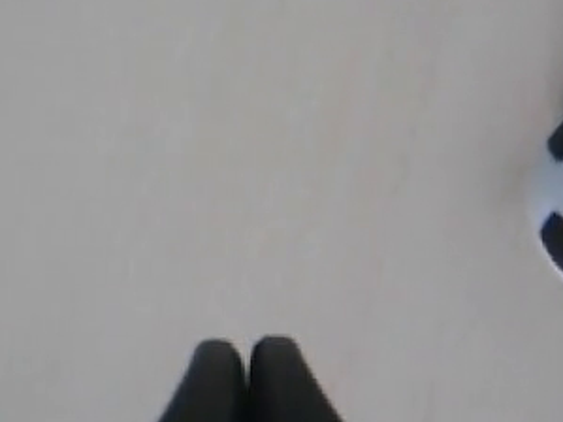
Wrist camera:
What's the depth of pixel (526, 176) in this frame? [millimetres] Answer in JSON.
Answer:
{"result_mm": 169}
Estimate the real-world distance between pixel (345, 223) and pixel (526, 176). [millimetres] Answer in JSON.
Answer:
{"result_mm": 33}
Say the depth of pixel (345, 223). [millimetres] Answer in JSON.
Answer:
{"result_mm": 172}
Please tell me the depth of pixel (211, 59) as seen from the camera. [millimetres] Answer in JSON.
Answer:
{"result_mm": 166}
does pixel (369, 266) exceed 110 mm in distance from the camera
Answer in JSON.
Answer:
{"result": true}
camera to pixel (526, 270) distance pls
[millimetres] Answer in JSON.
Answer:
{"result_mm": 172}
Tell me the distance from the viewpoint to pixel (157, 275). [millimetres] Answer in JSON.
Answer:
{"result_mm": 175}
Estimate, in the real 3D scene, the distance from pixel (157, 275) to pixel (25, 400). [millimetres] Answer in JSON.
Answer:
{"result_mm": 36}
